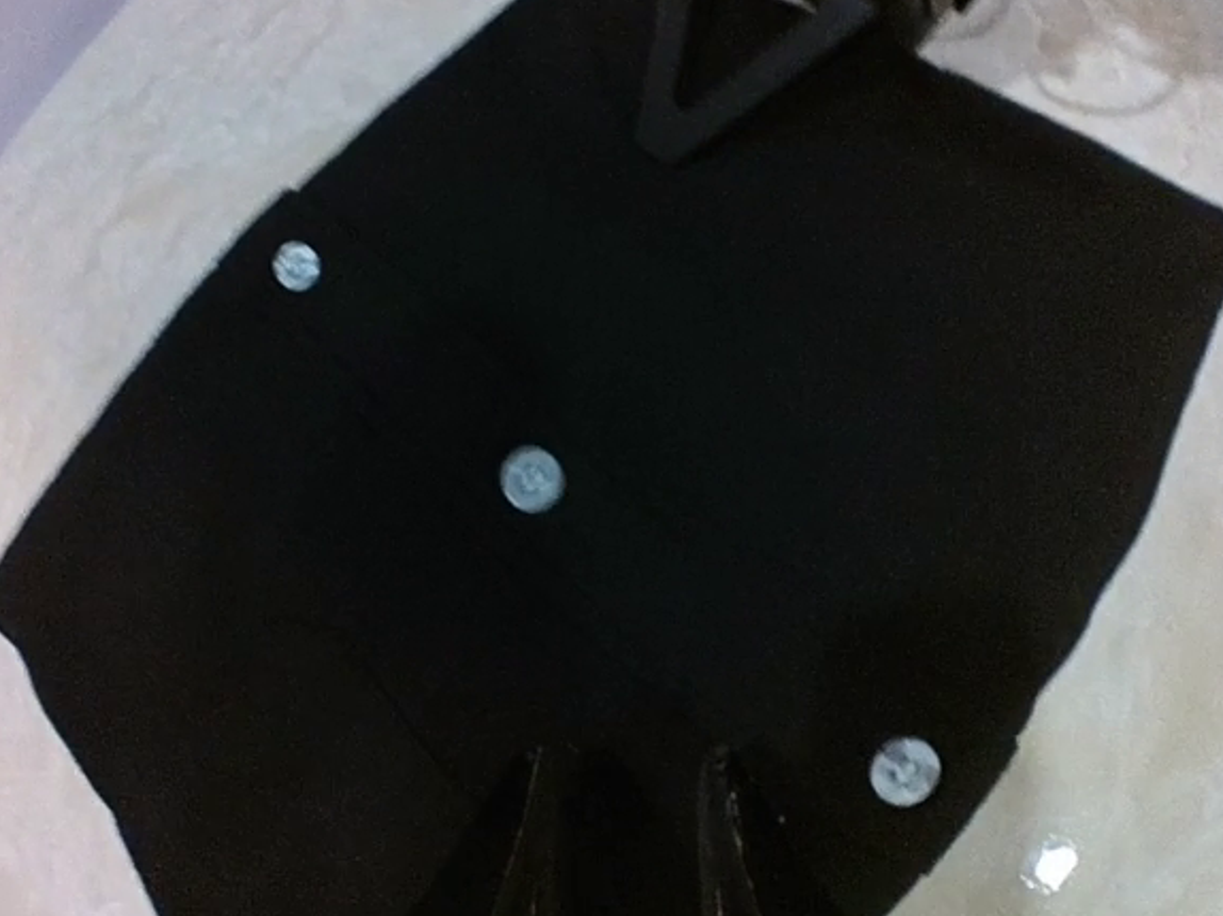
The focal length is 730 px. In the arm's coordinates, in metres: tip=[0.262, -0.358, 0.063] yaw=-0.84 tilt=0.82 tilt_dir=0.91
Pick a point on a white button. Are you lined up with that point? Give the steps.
White button: pixel (531, 473)
Going straight down, the gripper lands at: (674, 747)
Offset right in the picture ≈ -0.033 m
Offset up in the picture ≈ 0.063 m
Picture right, in the arm's axes = (cos(yaw), sin(yaw)) = (cos(-0.84), sin(-0.84)) = (0.667, -0.745)
Picture up, in the arm's axes = (-sin(yaw), cos(yaw)) = (0.745, 0.667)
Move = offset right × picture right + offset up × picture up = -0.033 × (0.667, -0.745) + 0.063 × (0.745, 0.667) = (0.025, 0.067) m
New position = tip + move = (0.262, -0.358) + (0.025, 0.067) = (0.287, -0.291) m
Length of the move = √(0.025² + 0.067²) = 0.072 m
Lined up (within 0.02 m)? 0.072 ≥ 0.02, so no
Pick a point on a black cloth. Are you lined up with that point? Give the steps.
Black cloth: pixel (853, 367)
Going straight down, the gripper lands at: (674, 747)
Offset right in the picture ≈ 0.045 m
Offset up in the picture ≈ 0.085 m
Picture right, in the arm's axes = (cos(yaw), sin(yaw)) = (cos(-0.84), sin(-0.84)) = (0.667, -0.745)
Picture up, in the arm's axes = (-sin(yaw), cos(yaw)) = (0.745, 0.667)
Move = offset right × picture right + offset up × picture up = 0.045 × (0.667, -0.745) + 0.085 × (0.745, 0.667) = (0.093, 0.023) m
New position = tip + move = (0.262, -0.358) + (0.093, 0.023) = (0.355, -0.335) m
Length of the move = √(0.093² + 0.023²) = 0.096 m
Lined up (within 0.02 m)? 0.096 ≥ 0.02, so no
